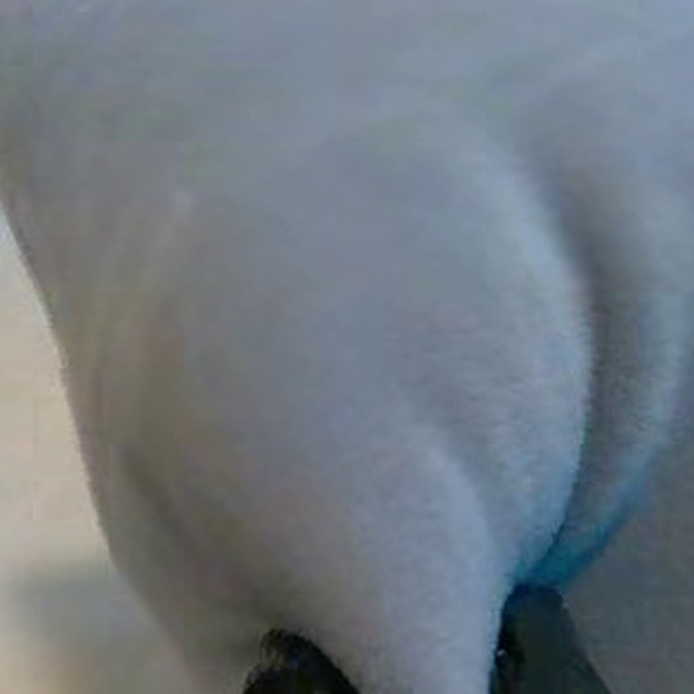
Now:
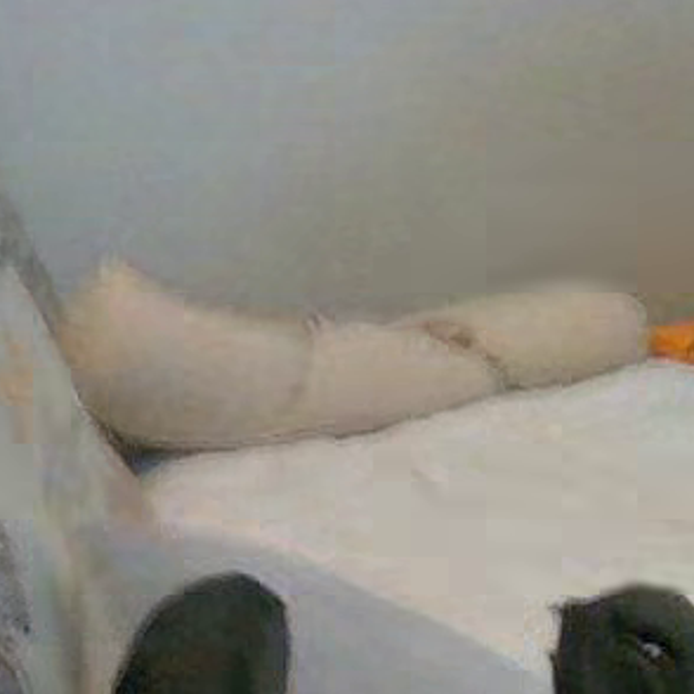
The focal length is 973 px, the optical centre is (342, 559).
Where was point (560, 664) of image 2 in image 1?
on the gripper
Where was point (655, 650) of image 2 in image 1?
on the gripper
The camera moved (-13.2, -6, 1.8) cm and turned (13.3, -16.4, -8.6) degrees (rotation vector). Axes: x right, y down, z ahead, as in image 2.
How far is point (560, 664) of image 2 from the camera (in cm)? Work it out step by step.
Match in image 1: it moves with the camera, so can't triangulate
Depth ≈ 9.7 cm
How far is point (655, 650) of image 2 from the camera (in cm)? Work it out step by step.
Match in image 1: it moves with the camera, so can't triangulate
Depth ≈ 8.3 cm
